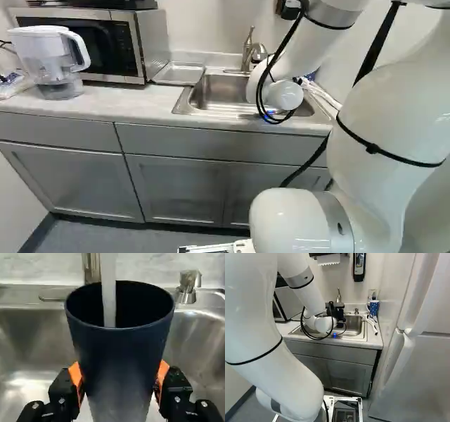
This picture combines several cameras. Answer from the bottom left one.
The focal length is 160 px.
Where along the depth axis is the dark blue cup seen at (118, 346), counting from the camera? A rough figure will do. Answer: 8 centimetres
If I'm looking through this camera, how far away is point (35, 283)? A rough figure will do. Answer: 40 centimetres
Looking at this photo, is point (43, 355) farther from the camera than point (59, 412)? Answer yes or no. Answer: yes
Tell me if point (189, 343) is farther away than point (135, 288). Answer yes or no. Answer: yes
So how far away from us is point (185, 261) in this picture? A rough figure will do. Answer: 36 centimetres
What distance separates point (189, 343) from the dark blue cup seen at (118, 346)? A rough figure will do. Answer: 30 centimetres
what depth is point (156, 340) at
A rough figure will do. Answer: 9 centimetres
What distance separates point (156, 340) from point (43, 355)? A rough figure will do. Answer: 36 centimetres
